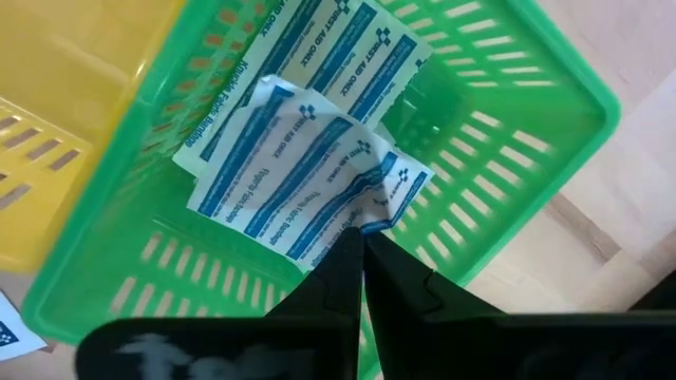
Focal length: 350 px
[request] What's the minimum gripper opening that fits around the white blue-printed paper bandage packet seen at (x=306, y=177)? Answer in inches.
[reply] 2.4 inches
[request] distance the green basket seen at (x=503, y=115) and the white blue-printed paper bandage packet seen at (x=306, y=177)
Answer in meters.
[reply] 0.081 meters
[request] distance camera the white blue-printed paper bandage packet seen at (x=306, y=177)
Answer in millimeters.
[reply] 113 millimeters
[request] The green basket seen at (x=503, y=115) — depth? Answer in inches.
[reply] 5.2 inches
